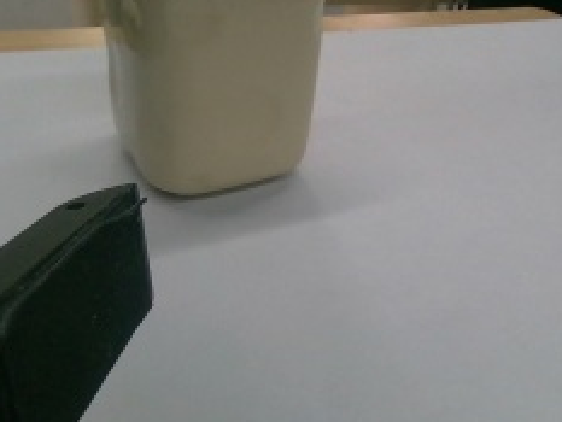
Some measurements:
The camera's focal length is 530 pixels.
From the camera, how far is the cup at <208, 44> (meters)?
0.201 meters
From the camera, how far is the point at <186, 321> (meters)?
0.196 meters
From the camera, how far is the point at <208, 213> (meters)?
0.246 meters
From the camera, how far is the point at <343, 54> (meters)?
0.426 meters
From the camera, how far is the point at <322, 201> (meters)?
0.259 meters
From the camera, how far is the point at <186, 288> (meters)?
0.209 meters
